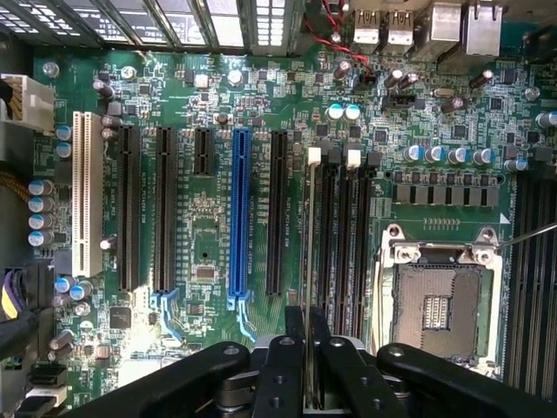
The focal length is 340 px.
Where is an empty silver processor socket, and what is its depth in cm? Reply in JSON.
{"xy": [440, 301], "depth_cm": 19.9}
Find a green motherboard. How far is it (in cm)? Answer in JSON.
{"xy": [209, 235], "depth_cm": 19.5}
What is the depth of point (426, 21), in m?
0.170
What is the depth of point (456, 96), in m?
0.195
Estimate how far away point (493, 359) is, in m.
0.202
